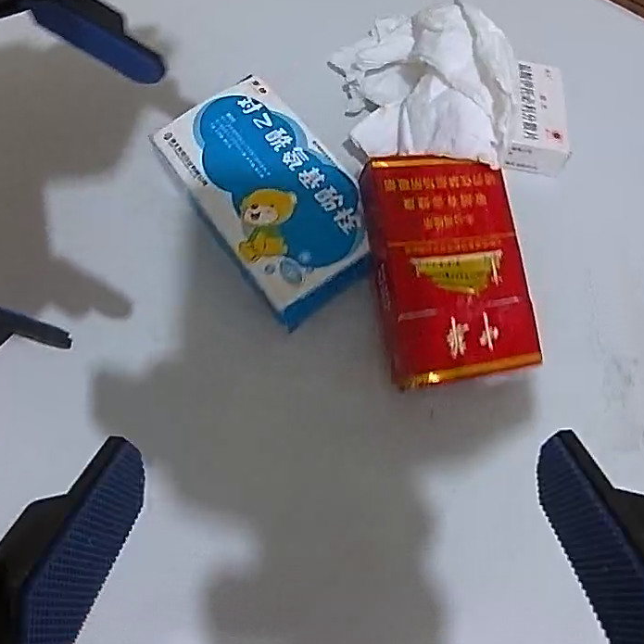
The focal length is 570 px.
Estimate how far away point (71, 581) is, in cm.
7.5
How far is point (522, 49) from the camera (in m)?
0.307
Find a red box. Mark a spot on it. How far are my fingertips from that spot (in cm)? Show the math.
Where the fingertips would meet: pixel (352, 448), depth ≈ 12.9 cm
Red box: pixel (446, 251), depth ≈ 21.1 cm
Ahead = object depth - fingertip depth = 21.1 - 12.9 = 8.2 cm
Right of the fingertips ≈ 3.6 cm
Down from the fingertips ≈ -5.1 cm
Straight-line distance = √(ahead² + right² + down²) = √(8.2² + 3.6² + (-5.1)²) = 10.3 cm
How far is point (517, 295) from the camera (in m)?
0.211
